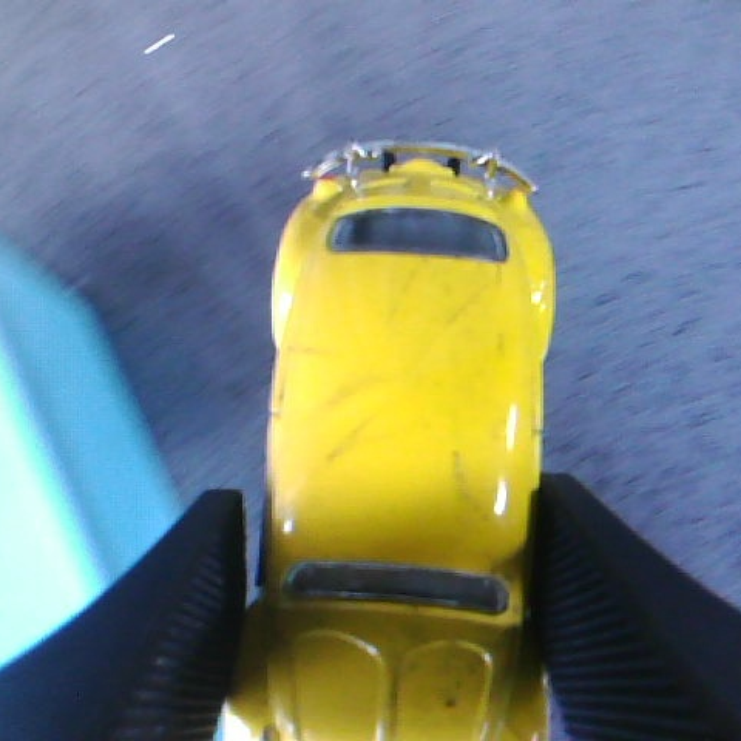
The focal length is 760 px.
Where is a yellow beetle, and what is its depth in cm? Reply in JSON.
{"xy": [414, 277], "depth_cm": 10.7}
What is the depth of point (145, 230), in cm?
31.2
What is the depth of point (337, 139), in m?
0.313
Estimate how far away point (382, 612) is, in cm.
9.7
